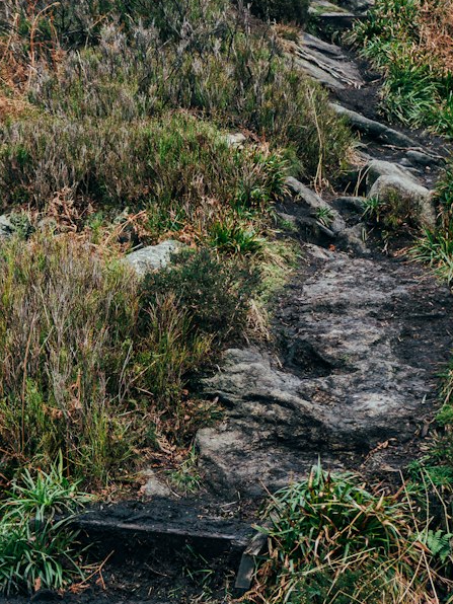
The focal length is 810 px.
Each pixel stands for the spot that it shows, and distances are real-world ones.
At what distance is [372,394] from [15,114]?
4.37 meters

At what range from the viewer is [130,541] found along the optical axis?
155 inches

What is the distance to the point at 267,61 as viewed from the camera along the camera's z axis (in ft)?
27.3

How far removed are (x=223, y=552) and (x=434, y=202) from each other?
14.0 ft

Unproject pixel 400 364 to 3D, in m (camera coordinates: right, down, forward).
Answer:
(1.06, 0.39, 5.14)

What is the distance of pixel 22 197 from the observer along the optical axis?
21.4 ft

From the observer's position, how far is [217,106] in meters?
7.67

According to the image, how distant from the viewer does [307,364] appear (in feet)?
17.3

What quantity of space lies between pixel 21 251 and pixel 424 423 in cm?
279

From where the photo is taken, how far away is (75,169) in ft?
21.4

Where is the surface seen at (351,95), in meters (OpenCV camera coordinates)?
(1.37, -2.30, 9.51)

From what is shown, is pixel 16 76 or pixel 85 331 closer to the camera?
pixel 85 331

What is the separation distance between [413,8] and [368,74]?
1.77 meters

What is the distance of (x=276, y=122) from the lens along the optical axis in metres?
7.72

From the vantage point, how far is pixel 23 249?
5431 mm

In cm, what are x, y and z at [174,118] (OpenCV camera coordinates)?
(-47, -160, 724)

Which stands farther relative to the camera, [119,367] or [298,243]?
[298,243]

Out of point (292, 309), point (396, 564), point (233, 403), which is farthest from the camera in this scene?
point (292, 309)

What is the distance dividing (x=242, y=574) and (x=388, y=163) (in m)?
5.25

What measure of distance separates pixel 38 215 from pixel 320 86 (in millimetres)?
3655

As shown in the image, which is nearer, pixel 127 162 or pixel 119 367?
pixel 119 367

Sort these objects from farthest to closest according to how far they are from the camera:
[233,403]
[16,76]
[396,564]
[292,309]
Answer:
[16,76], [292,309], [233,403], [396,564]

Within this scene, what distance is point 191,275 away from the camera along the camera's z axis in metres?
5.30
